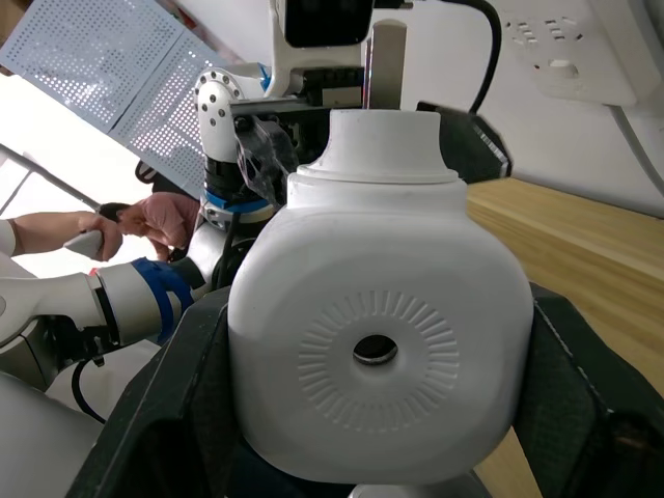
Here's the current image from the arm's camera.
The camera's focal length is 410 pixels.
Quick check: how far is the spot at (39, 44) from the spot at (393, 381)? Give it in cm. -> 136.2
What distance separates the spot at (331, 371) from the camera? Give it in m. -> 0.076
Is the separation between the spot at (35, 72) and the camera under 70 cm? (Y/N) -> N
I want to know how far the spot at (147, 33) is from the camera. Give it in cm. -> 110.2
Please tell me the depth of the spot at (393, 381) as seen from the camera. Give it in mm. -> 77
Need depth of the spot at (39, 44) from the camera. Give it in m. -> 1.049
